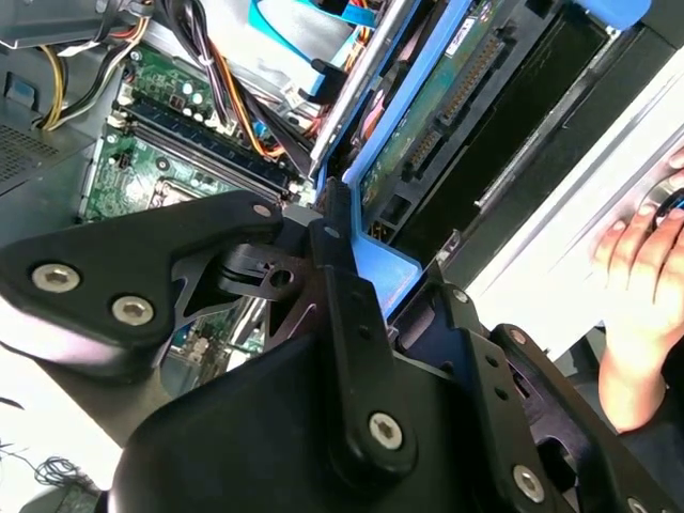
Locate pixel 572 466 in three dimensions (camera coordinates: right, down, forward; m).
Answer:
(0.051, 0.047, 0.092)

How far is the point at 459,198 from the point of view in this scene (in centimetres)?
13.7

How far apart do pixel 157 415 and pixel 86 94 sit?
35.2 cm

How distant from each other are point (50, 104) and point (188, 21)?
175 mm

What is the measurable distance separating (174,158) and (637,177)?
0.406 m

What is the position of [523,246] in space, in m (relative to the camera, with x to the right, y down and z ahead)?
(0.180, -0.008, 0.415)

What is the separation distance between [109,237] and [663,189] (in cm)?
45.1

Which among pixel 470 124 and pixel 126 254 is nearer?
pixel 126 254

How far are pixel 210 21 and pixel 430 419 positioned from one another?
13.31 inches

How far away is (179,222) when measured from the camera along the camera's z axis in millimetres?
90

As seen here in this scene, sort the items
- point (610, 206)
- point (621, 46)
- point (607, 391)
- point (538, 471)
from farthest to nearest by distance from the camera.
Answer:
1. point (607, 391)
2. point (610, 206)
3. point (621, 46)
4. point (538, 471)

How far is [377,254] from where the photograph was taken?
128 mm

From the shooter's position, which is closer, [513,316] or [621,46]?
[621,46]

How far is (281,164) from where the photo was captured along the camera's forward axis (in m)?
0.348

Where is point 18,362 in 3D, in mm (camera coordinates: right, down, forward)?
(-47, 16, 61)

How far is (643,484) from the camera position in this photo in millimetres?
83

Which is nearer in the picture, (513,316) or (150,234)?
(150,234)

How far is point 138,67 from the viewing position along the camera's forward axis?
1.054ft

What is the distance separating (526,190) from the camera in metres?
0.197

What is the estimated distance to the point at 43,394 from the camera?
6.2 cm

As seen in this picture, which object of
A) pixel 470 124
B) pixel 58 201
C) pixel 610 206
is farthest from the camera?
pixel 610 206

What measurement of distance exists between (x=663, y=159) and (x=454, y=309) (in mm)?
367

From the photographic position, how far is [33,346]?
60 millimetres
